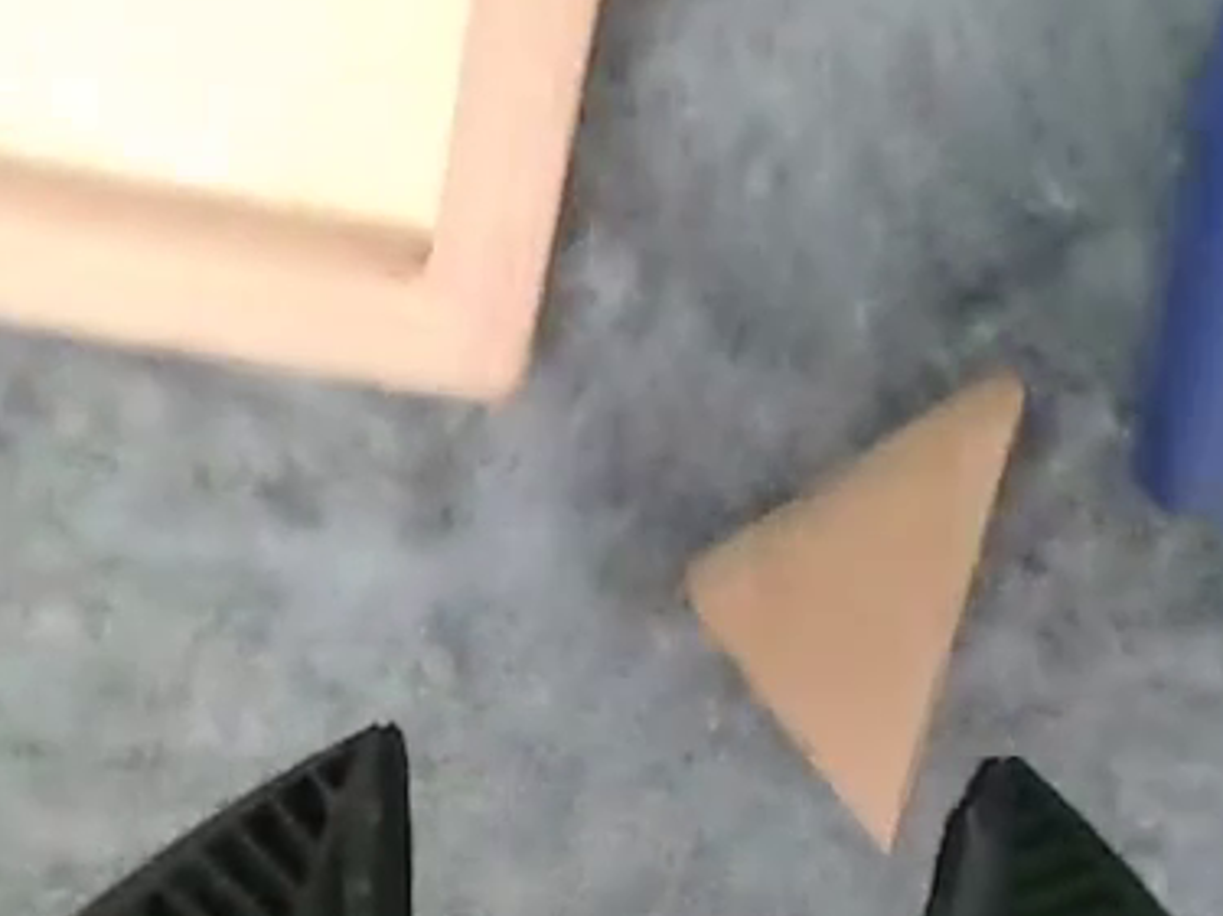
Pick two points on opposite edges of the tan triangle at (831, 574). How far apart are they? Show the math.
Physical size ≈ 2.3 cm
Opposite edges: (724, 541), (964, 615)
Size in pixels = sqrt((964 - 724)^2 + (615 - 541)^2) = 251 px
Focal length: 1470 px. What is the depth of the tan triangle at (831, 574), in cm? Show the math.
Depth = focal length * physical size / size in pixels = 1470 * 2.3 / 251 = 13.5 cm
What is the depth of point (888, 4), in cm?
12.3
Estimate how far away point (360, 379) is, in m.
0.138
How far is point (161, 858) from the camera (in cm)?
10.7
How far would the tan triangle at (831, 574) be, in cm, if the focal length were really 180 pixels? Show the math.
Depth = focal length * physical size / size in pixels = 180 * 2.3 / 251 = 1.6 cm
